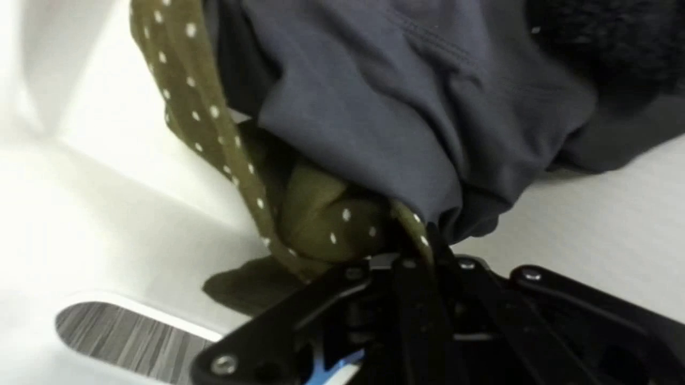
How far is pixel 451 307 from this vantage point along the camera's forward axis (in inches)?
4.71

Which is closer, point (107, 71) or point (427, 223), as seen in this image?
point (427, 223)

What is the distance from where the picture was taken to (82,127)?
0.21m

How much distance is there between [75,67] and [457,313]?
0.694 feet

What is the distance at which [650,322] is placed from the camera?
99 millimetres

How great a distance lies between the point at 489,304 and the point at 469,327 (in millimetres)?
13

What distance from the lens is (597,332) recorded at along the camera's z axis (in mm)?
103

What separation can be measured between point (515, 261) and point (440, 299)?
145 millimetres

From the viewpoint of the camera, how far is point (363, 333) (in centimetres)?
12.2

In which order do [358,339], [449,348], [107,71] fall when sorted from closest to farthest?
[449,348], [358,339], [107,71]

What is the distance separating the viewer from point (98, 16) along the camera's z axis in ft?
0.63

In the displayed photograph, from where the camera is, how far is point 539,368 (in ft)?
0.25

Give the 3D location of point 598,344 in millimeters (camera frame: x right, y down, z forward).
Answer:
(66, 39, 103)

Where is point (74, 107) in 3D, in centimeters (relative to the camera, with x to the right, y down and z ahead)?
(-14.0, -4.5, 20.3)

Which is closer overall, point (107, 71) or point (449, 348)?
point (449, 348)

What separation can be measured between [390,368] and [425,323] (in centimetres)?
1.3

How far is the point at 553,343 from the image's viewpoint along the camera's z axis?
84 mm

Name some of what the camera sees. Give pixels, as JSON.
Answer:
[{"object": "dotted cloth", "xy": [200, 110]}]
